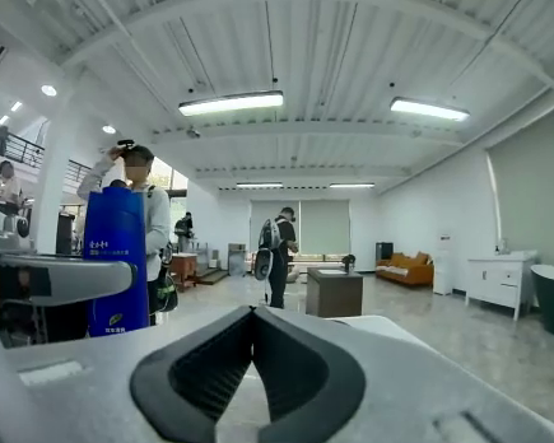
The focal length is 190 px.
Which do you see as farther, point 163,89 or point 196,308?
point 196,308

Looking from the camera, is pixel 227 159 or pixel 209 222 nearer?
pixel 227 159

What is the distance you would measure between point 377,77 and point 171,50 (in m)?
2.24

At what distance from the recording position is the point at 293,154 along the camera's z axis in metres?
3.89

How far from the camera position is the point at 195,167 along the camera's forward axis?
14.241 feet

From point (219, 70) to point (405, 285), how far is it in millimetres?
5534

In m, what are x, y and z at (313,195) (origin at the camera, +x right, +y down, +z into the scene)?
(1.124, -0.785, 5.763)

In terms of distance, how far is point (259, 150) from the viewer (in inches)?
143.97

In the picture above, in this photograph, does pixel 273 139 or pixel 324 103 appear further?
pixel 273 139

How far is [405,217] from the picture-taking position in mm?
4819

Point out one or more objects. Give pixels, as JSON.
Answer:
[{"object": "label", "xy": [116, 238]}]

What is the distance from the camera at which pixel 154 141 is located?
2.73m

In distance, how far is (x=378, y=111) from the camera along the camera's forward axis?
2388 mm

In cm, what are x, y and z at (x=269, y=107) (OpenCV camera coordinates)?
(-7.8, -155.9, 237.9)

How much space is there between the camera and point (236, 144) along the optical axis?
11.074 feet

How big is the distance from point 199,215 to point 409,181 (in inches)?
237.63

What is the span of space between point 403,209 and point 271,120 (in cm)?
438.2

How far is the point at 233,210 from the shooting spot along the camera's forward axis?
5577 millimetres
